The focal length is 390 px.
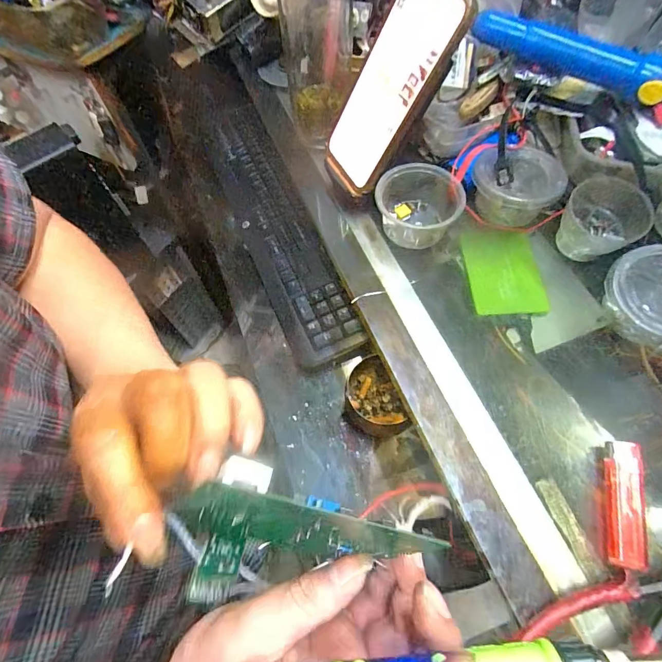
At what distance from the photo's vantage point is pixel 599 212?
357 mm

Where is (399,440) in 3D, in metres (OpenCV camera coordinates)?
(0.072, 0.115, 0.414)

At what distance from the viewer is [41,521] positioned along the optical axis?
0.22m

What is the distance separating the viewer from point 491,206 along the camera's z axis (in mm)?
382

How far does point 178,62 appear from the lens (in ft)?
1.82

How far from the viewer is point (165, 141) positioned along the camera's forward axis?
67.2 cm

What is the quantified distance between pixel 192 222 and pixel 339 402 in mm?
572

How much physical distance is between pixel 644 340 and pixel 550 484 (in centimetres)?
14.8

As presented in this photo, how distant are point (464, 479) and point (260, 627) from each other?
16.8 centimetres

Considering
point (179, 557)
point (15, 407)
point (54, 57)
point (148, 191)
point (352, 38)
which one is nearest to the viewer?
point (15, 407)

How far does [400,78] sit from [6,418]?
1.194 feet

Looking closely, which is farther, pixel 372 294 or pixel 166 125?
pixel 166 125

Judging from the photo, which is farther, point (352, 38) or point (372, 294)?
point (352, 38)

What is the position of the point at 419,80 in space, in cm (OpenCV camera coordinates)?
(7.1, -20.0, 31.5)

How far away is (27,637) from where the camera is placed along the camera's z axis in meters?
0.23

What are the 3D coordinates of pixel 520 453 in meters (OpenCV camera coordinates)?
(0.139, 0.090, 0.289)

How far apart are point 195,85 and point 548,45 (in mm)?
463

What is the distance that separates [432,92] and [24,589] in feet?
1.48

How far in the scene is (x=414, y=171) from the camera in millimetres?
372

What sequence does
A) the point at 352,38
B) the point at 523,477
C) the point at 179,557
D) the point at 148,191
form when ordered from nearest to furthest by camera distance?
the point at 523,477 < the point at 179,557 < the point at 352,38 < the point at 148,191

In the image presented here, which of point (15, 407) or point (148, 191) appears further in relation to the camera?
point (148, 191)

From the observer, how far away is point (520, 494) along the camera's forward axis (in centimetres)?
27.7

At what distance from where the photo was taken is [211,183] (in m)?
0.73
